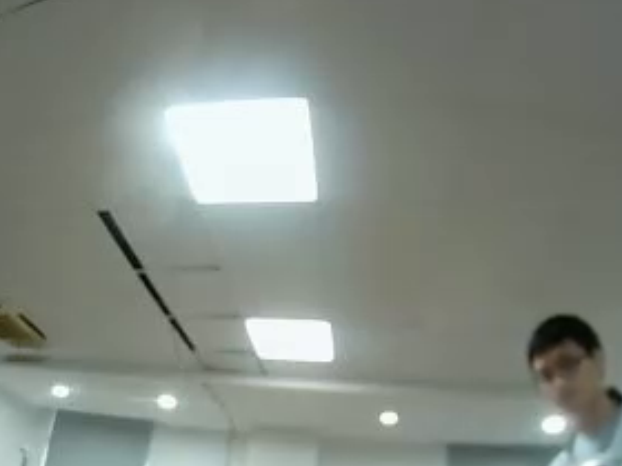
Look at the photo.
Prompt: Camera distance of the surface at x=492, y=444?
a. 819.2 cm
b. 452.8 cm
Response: b.

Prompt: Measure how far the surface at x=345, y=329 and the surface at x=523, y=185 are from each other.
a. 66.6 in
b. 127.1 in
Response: a.

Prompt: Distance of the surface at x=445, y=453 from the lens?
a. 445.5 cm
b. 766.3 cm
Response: a.

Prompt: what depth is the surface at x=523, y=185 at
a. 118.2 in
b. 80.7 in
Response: b.

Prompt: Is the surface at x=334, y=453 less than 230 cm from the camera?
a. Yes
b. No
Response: b.

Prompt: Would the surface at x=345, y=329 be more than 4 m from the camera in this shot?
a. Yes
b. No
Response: b.

